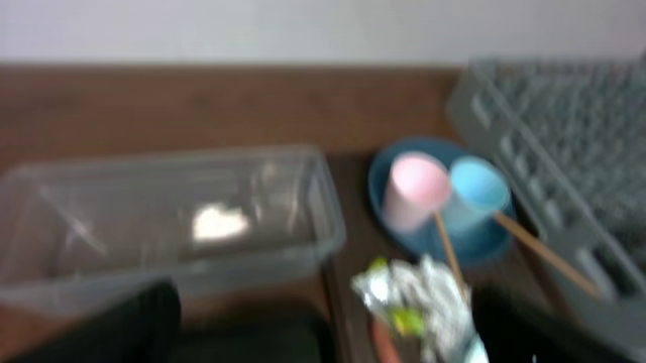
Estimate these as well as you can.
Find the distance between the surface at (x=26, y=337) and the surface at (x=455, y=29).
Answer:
Around 32 inches, point to point.
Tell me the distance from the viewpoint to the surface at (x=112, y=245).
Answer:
The depth is 15 inches.
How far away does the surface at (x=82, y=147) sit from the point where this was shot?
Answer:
Estimated at 18 inches.
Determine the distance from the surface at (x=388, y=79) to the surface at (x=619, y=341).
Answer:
They're about 21 inches apart.
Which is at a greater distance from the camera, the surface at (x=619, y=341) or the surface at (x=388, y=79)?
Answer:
The surface at (x=388, y=79) is further away.
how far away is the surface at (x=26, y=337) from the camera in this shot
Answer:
It's about 13 inches away.
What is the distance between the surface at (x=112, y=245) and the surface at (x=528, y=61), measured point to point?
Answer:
Around 29 inches.
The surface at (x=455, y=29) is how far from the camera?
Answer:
About 26 inches from the camera.
